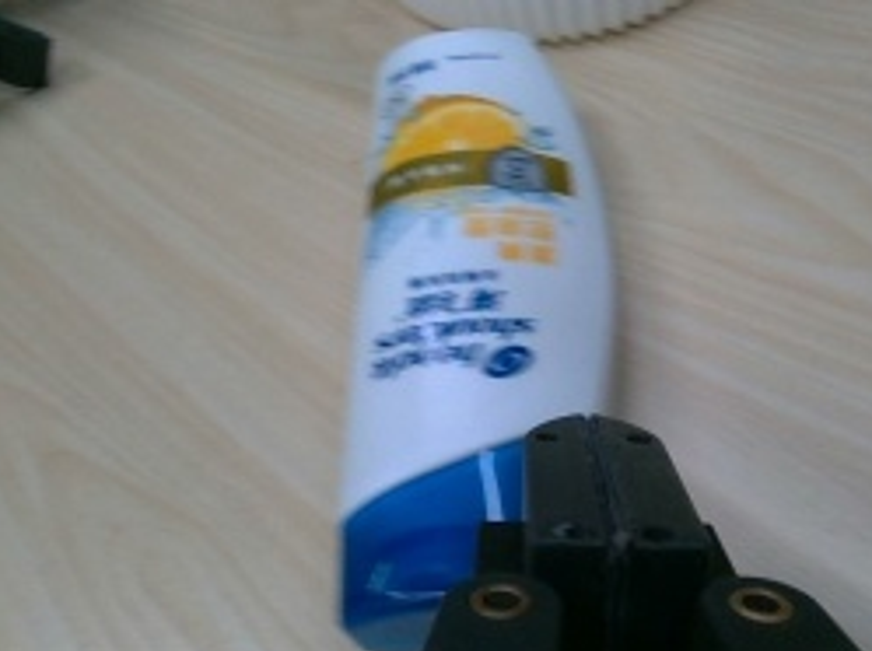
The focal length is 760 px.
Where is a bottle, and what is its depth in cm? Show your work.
Location: (488, 274)
Edge pixels: (355, 334), (606, 355)
Size in pixels = sqrt((606 - 355)^2 + (355 - 334)^2) = 252 px
Physical size: about 5.4 cm
Distance from the camera = focal length * physical size / size in pixels = 760 * 5.4 / 252 = 16.3 cm
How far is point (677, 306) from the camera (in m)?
0.19
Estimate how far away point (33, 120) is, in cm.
31.1
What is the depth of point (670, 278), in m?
0.20
